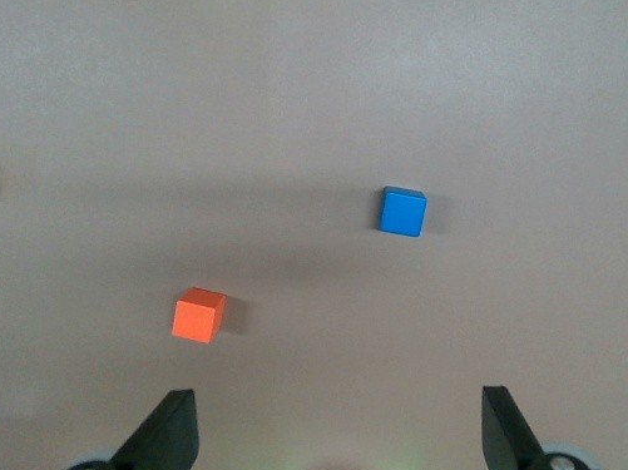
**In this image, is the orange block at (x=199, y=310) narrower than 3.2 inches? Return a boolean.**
True

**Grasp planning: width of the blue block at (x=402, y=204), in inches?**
Best guess: 2.0 inches.

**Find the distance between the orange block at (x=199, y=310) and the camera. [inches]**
24.1 inches.

